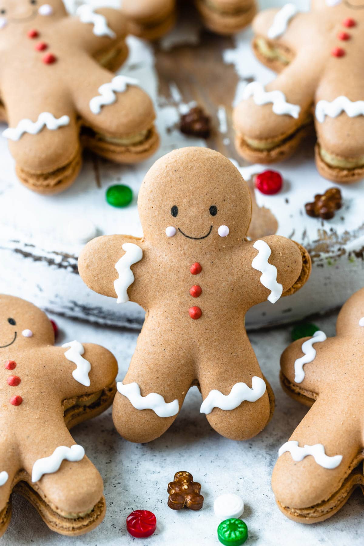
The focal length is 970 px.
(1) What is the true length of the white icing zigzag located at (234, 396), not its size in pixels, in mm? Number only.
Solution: 18
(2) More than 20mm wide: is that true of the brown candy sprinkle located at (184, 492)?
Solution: no
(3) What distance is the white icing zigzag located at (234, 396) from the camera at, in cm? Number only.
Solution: 24.9
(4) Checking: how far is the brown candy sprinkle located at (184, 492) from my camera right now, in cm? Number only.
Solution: 24.9
